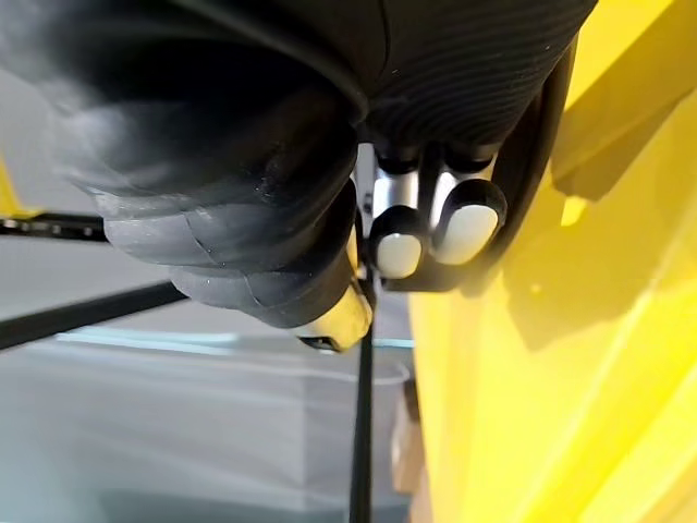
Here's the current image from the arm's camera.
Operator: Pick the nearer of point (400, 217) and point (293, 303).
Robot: Pretty sure it's point (293, 303).
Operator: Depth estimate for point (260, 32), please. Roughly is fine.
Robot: It's roughly 40 millimeters from the lens.
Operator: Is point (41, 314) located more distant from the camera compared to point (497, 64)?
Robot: Yes.
